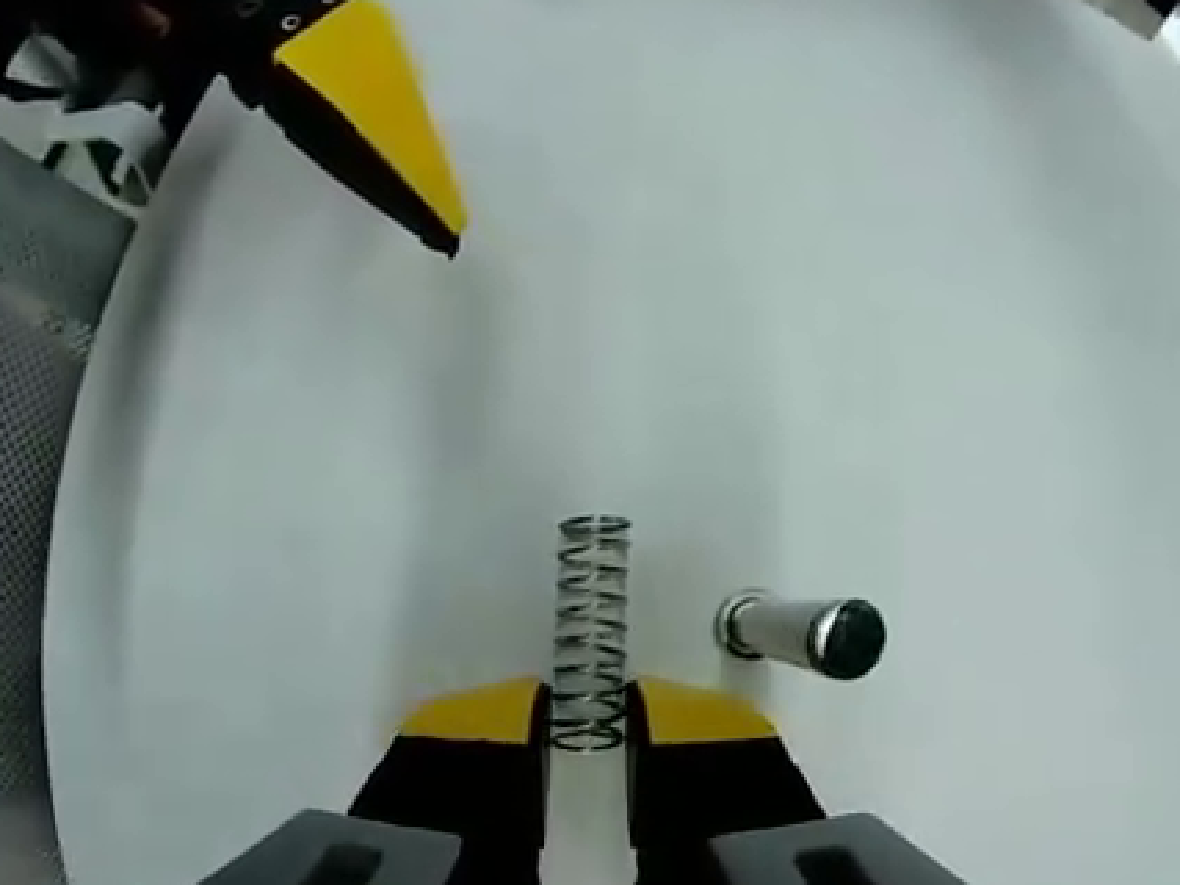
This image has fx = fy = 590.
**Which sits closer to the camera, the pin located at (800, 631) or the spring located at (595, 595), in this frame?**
the pin

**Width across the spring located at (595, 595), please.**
15 mm

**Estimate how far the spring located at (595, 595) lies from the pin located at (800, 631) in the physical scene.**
55 mm

